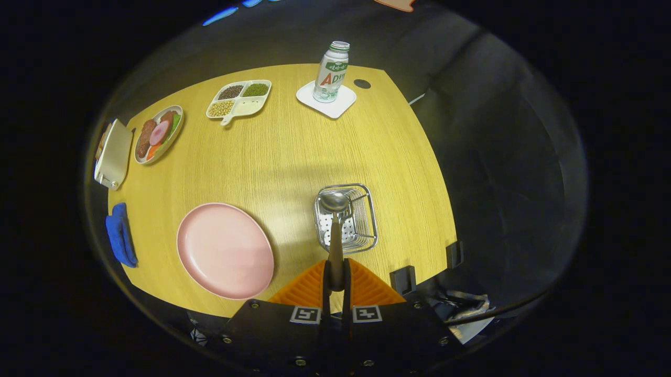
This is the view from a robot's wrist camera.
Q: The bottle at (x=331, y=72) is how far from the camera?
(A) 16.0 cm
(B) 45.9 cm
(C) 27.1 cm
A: C
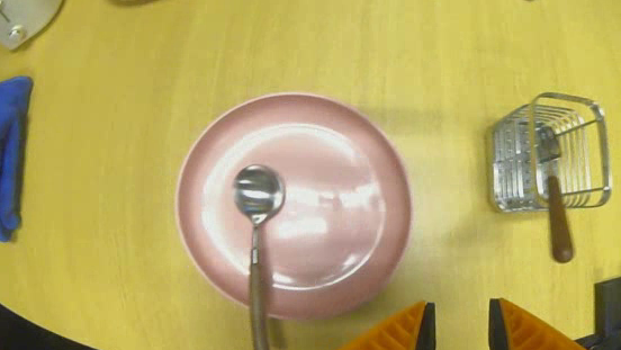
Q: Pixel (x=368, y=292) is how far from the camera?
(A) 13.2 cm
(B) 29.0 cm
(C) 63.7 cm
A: B
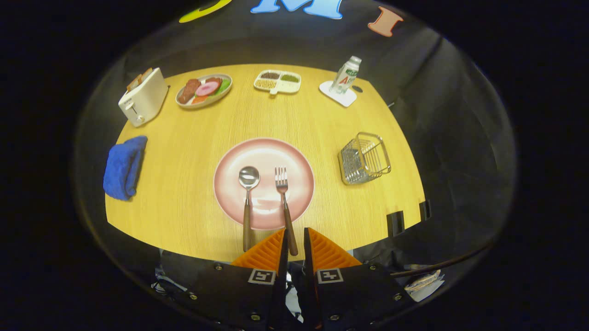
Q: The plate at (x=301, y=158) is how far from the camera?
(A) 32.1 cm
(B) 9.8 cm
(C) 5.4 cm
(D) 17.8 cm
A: A
